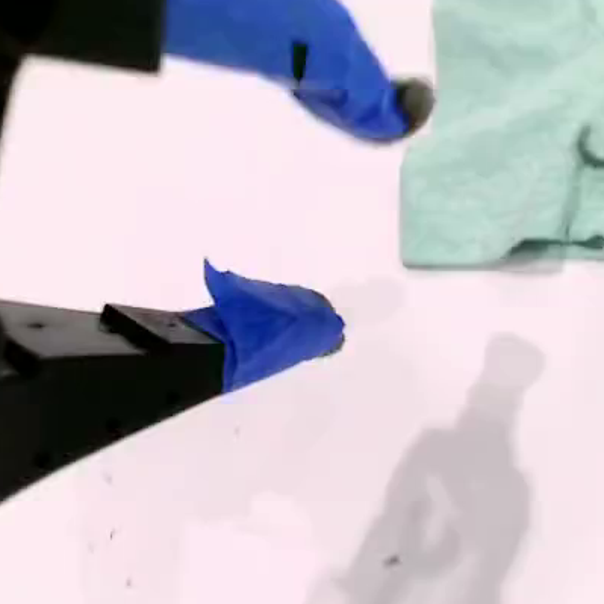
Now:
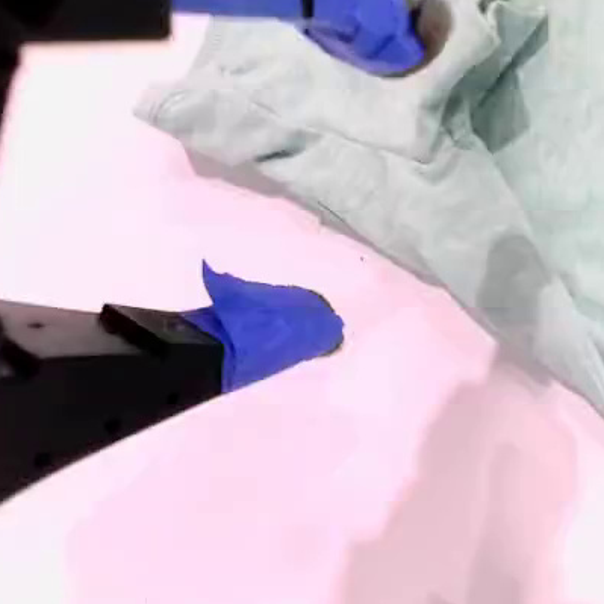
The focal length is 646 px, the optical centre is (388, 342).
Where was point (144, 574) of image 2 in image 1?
[256, 432]
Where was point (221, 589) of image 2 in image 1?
[335, 469]
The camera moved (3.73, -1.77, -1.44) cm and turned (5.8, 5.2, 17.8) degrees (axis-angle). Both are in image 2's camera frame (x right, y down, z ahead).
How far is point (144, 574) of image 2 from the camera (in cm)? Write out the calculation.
In image 1: (256, 432)
Lens distortion: too large to triangulate
Depth ~ 24.5 cm
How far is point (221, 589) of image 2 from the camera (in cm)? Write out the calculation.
In image 1: (335, 469)
Lens distortion: too large to triangulate
Depth ~ 21.8 cm
